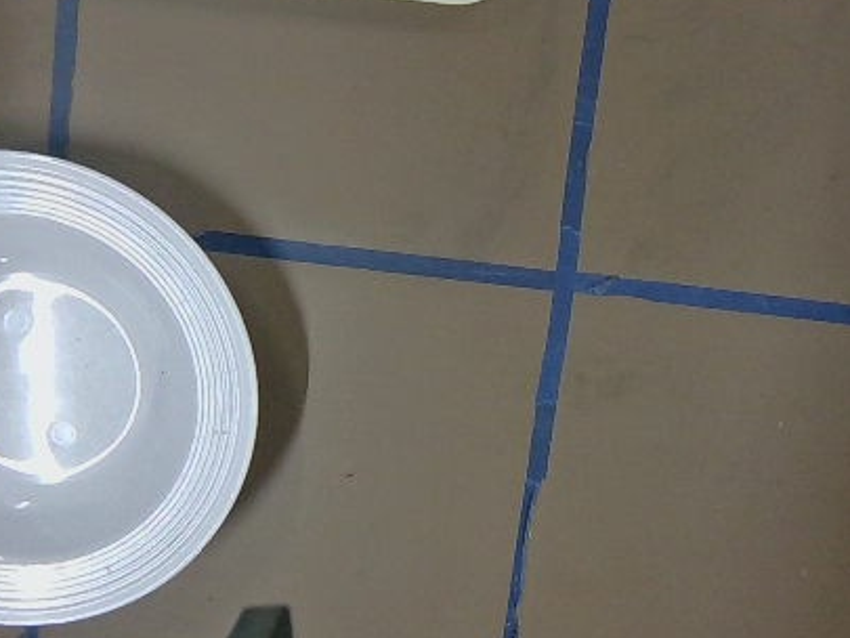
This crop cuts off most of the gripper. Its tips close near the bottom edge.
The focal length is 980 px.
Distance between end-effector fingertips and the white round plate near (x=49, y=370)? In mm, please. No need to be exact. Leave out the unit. 389
